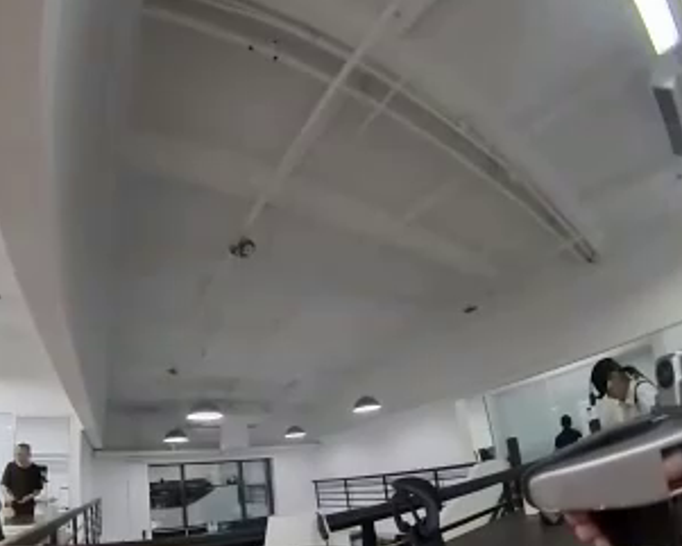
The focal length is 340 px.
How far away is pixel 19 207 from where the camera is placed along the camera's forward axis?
3.030 feet

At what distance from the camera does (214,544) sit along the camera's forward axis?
34.42 inches

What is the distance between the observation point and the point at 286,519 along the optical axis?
0.662 meters

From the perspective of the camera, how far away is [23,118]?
2.376ft
